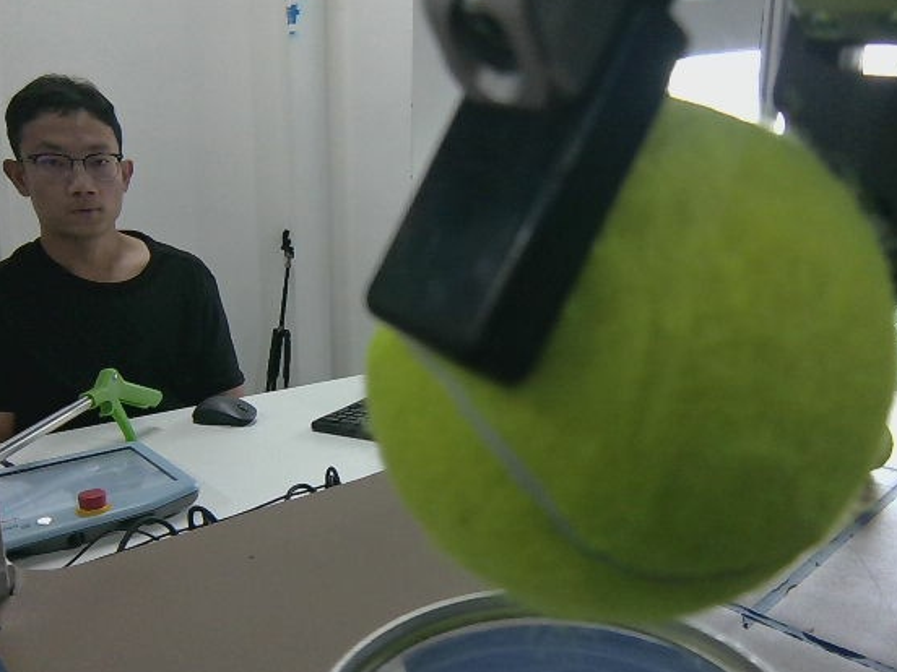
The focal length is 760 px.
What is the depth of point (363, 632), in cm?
50.6
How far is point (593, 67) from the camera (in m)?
0.09
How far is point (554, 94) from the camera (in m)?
0.09
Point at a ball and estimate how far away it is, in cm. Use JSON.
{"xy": [691, 435], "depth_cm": 10.4}
